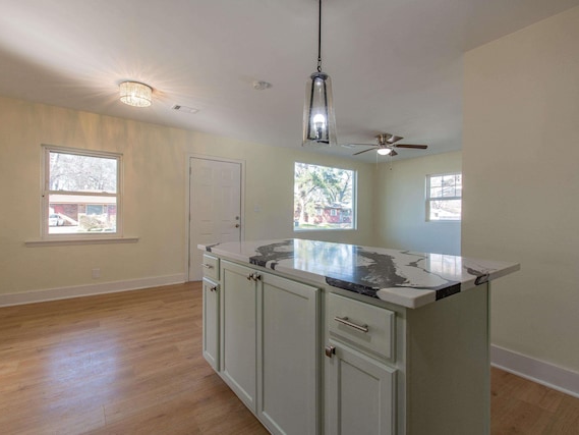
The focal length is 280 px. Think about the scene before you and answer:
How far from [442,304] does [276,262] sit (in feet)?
2.12

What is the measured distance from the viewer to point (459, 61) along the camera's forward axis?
232 centimetres

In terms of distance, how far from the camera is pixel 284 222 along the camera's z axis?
17.8 ft

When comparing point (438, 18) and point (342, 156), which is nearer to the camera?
point (438, 18)

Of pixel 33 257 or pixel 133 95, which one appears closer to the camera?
pixel 133 95

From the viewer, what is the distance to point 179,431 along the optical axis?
140 cm

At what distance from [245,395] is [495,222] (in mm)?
2039

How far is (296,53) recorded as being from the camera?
2220 millimetres

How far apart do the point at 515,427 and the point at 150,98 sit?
370 cm

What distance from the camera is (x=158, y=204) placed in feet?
13.4

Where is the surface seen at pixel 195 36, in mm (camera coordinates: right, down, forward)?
(-666, -1286, 1998)

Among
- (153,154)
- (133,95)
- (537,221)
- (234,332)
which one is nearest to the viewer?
(234,332)

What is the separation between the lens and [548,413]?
1550mm

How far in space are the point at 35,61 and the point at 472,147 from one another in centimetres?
362

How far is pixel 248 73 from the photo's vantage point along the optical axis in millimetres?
2548

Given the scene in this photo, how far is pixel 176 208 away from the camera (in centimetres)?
425

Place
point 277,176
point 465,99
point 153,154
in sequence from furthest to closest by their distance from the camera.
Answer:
point 277,176
point 153,154
point 465,99

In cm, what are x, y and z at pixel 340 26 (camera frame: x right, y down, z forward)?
(34, -127, 189)

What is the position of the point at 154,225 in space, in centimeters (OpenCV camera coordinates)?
(-196, 12, 407)

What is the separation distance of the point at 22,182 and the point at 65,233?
715 mm

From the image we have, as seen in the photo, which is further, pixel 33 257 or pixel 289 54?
pixel 33 257

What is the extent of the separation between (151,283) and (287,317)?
3.47 m

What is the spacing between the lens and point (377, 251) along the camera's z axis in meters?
1.62
